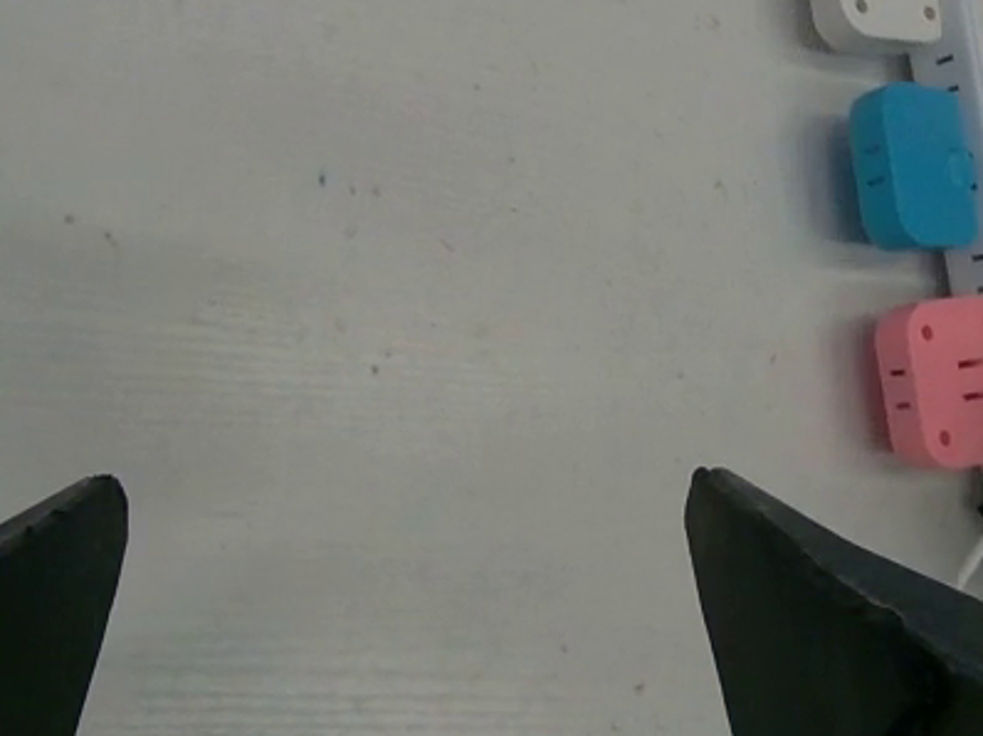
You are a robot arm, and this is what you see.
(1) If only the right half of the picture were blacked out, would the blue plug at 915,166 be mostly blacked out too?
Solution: Yes
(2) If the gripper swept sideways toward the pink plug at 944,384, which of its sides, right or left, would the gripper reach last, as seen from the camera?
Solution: Right
